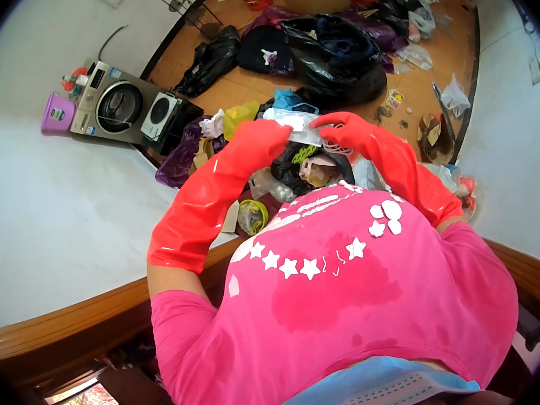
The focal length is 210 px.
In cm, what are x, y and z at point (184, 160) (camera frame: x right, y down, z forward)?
(-76.2, -36.9, 171.7)

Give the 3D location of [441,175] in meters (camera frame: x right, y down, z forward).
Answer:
(0.760, -0.114, 0.679)

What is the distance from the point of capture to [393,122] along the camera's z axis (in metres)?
1.184

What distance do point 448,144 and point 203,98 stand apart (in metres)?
1.955

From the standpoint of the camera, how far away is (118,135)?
1503mm

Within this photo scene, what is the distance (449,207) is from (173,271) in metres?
0.485

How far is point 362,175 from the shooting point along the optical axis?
126.8cm

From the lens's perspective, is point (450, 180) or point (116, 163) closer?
point (450, 180)

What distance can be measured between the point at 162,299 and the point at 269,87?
161.0cm

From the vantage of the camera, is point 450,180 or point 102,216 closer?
point 450,180

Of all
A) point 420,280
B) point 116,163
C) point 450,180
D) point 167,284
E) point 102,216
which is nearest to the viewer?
point 420,280

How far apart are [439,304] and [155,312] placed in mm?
346

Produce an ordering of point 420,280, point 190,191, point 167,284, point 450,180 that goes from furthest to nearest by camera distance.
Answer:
point 450,180 > point 190,191 > point 167,284 > point 420,280

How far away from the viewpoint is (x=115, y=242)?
2.274 ft

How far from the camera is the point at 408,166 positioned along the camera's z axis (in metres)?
0.324

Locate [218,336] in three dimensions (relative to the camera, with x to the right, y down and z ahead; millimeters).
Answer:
(-59, 155, 199)

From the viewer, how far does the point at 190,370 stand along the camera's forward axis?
0.158m

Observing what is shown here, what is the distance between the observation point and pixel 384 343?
0.128m

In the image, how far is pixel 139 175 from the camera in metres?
1.383

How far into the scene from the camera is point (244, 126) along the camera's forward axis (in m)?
0.374

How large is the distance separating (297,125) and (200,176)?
226 mm

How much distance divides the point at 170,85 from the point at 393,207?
7.234ft

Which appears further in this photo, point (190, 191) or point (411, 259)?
point (190, 191)
